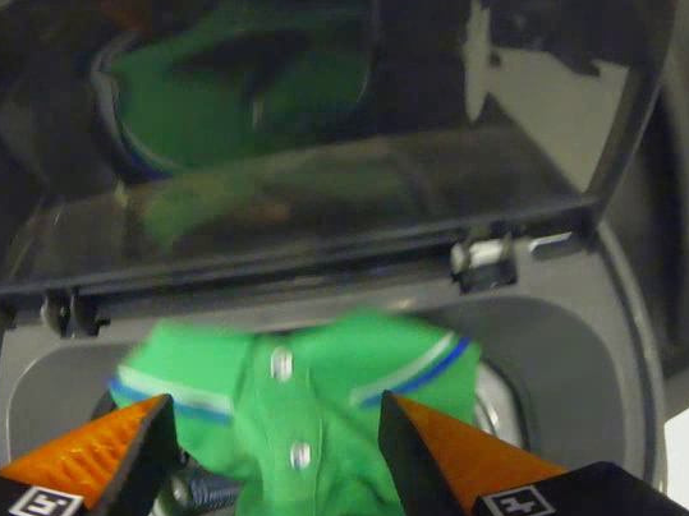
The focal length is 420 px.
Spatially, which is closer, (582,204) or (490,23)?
(490,23)

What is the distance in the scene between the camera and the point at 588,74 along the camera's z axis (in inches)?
5.02

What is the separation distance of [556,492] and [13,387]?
30.3 cm

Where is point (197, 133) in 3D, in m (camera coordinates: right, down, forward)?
(-0.052, -0.052, 0.138)

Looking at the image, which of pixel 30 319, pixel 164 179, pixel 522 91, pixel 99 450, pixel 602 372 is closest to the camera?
pixel 99 450

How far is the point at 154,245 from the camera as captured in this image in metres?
0.198

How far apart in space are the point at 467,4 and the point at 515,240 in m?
0.143

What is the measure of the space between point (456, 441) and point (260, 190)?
0.133 m

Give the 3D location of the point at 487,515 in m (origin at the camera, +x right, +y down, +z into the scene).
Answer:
(0.033, 0.063, 0.070)

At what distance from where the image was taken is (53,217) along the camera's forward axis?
0.166 metres

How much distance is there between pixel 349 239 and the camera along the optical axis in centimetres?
20.3

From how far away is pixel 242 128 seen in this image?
0.456 feet

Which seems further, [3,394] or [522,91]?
[3,394]

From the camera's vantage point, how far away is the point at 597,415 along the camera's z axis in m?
0.177

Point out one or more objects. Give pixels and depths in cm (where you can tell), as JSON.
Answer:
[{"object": "dark glass lid", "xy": [224, 21]}, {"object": "metal drum", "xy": [196, 506]}, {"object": "top-loading washing machine", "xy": [582, 365], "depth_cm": 19.4}, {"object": "green polo shirt", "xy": [303, 512]}]

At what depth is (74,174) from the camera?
0.469 ft

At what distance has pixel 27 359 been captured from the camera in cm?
21.5

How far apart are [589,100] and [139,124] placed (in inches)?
6.96
